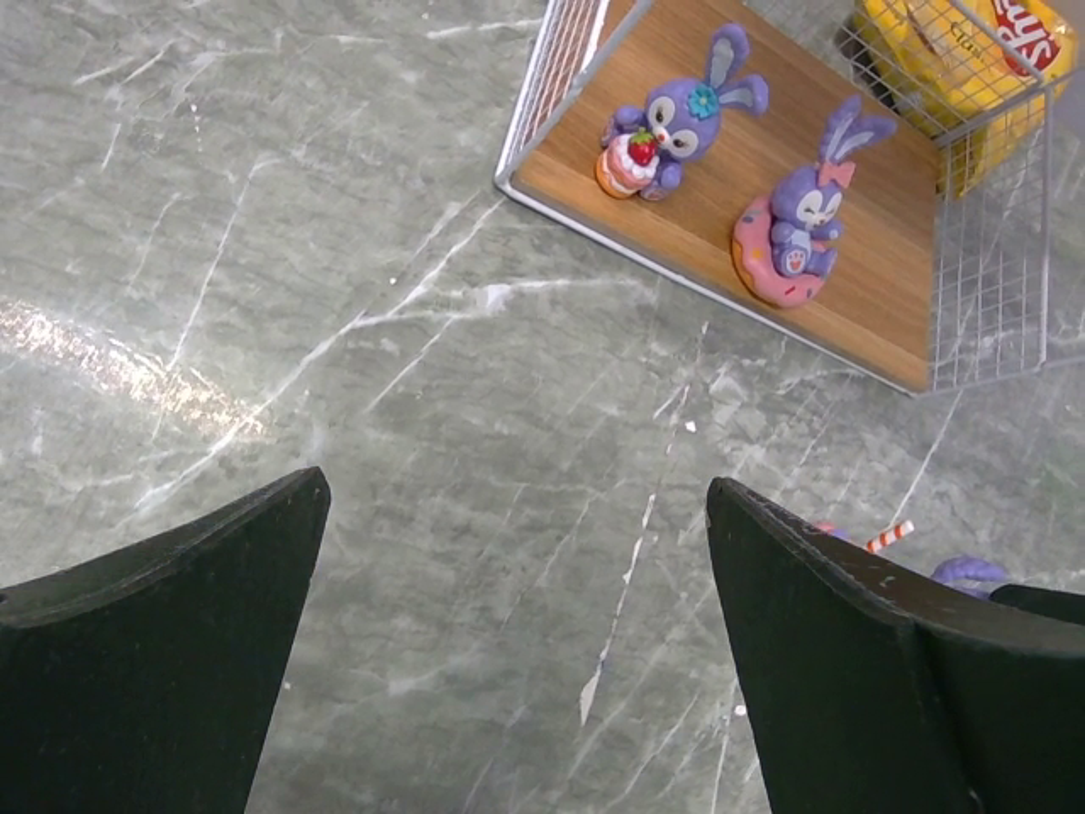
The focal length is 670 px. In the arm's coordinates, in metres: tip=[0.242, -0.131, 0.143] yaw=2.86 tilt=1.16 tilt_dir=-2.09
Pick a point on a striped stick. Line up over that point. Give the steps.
Striped stick: pixel (890, 535)
Going straight down, the gripper lands at: (366, 518)
Error right in the image ≈ 0.302 m
Error up in the image ≈ 0.001 m
Image right, in the arm's axes = (cos(yaw), sin(yaw)) = (cos(2.86), sin(2.86)) = (-0.961, 0.278)
Image up, in the arm's axes = (-sin(yaw), cos(yaw)) = (-0.278, -0.961)
Move = error right × image right + error up × image up = 0.302 × (-0.961, 0.278) + 0.001 × (-0.278, -0.961) = (-0.290, 0.083) m
Target = tip + move = (0.242, -0.131) + (-0.290, 0.083) = (-0.048, -0.048) m
Length of the move = √((-0.290)² + 0.083²) = 0.302 m
Lined up before moving (within 0.02 m)? 0.302 ≥ 0.02, so no
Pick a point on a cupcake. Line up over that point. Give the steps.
Cupcake: pixel (628, 165)
Going straight down, the gripper lands at: (366, 518)
Error right in the image ≈ 0.099 m
Error up in the image ≈ 0.165 m
Image right, in the arm's axes = (cos(yaw), sin(yaw)) = (cos(2.86), sin(2.86)) = (-0.961, 0.278)
Image up, in the arm's axes = (-sin(yaw), cos(yaw)) = (-0.278, -0.961)
Move = error right × image right + error up × image up = 0.099 × (-0.961, 0.278) + 0.165 × (-0.278, -0.961) = (-0.141, -0.131) m
Target = tip + move = (0.242, -0.131) + (-0.141, -0.131) = (0.101, -0.262) m
Length of the move = √((-0.141)² + (-0.131)²) = 0.192 m
Lined up before moving (within 0.02 m)? 0.192 ≥ 0.02, so no
